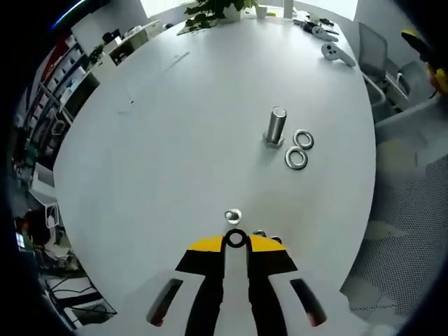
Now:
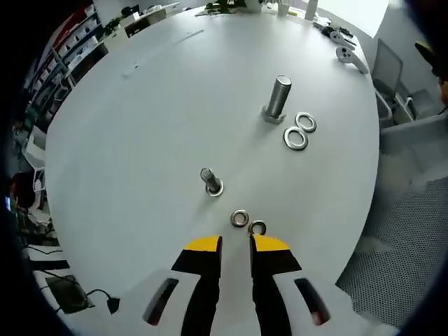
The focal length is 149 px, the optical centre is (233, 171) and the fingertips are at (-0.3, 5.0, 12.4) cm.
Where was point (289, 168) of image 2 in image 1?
[293, 186]
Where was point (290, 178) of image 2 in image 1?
[295, 195]
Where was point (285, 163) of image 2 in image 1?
[289, 183]
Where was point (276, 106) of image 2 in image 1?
[274, 133]
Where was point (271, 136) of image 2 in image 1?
[273, 160]
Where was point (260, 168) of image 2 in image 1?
[267, 191]
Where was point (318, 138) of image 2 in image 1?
[316, 153]
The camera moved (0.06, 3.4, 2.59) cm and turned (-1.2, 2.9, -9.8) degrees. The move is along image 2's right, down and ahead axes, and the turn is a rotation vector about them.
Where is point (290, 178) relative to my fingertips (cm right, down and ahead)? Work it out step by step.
Match in image 1: (295, 195)
Lens distortion: too large to triangulate
Estimated depth ≈ 16.6 cm
Right of the camera ≈ 6.8 cm
Down from the camera ≈ 0.8 cm
Offset = (right, down, depth) - fingertips = (6.8, 0.8, 16.6) - (-0.3, 5.0, 12.4) = (7.1, -4.2, 4.2) cm
Would the fingertips close on that exact spot? no
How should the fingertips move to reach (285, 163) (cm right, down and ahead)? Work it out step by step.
Match in image 1: (289, 183)
Lens distortion: too large to triangulate
Estimated depth ≈ 17.1 cm
Right of the camera ≈ 6.2 cm
Down from the camera ≈ -0.9 cm
Offset = (right, down, depth) - fingertips = (6.2, -0.9, 17.1) - (-0.3, 5.0, 12.4) = (6.5, -5.9, 4.7) cm
Would the fingertips close on that exact spot? no
